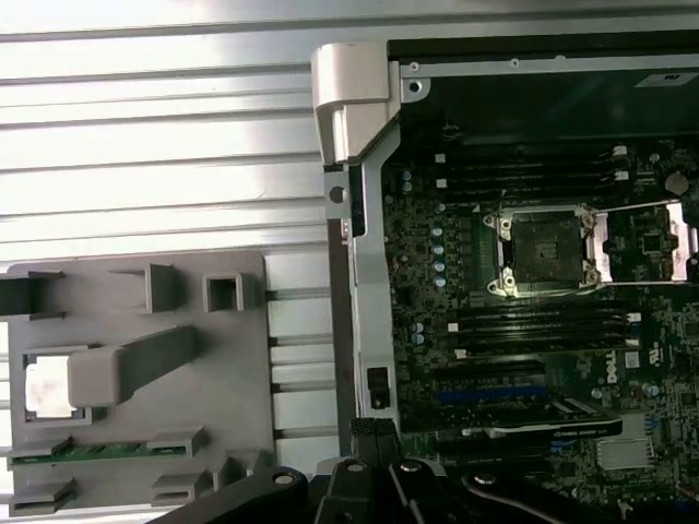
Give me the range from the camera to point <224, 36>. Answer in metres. ~0.381 metres.
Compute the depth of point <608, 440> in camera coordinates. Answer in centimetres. ~35.1 centimetres.
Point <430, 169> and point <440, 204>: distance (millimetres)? ~31 millimetres.
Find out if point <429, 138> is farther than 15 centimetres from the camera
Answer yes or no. Yes.
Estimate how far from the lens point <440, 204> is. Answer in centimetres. ~35.1 centimetres.
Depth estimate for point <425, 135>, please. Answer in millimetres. ~332 millimetres.
